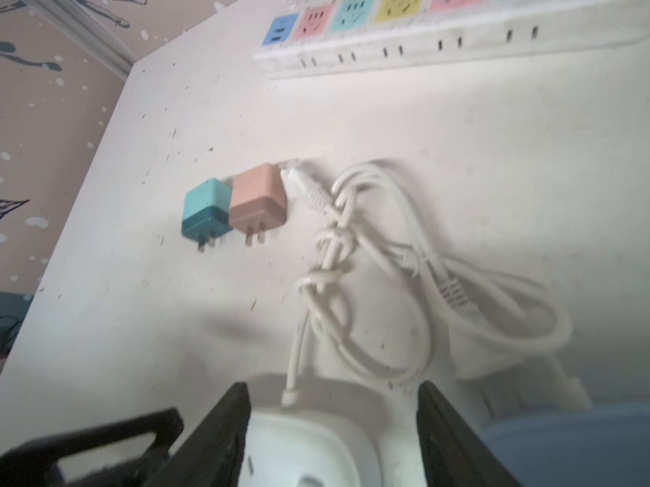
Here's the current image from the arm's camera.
- Treating the picture as a map oriented with north at the top, which is further south: the plug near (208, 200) or the blue socket block near (281, 26)?
(A) the blue socket block (B) the plug
- B
- In a y-up frame laid over the photo, is the y component of the offset vector from the plug toward the blue socket block near (281, 26) positive or negative?
(A) negative (B) positive
- B
- To push the plug away from the gripper, which side of it should your hand go on, right or left, as seen from the camera?
(A) right (B) left
- A
